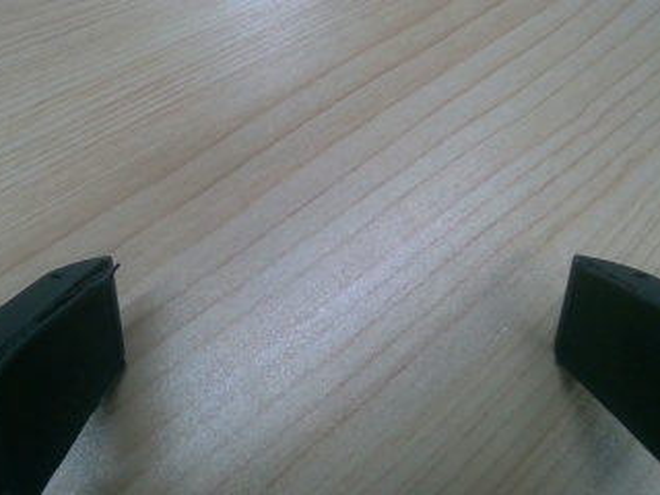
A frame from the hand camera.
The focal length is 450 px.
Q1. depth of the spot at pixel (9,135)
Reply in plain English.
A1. Seen from the camera, the spot at pixel (9,135) lies at a depth of 0.115m.

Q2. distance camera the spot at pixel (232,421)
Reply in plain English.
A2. Along the camera's viewing axis, the spot at pixel (232,421) is 0.089m out.

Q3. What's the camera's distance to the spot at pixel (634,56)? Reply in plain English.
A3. Seen from the camera, the spot at pixel (634,56) lies at a depth of 0.144m.

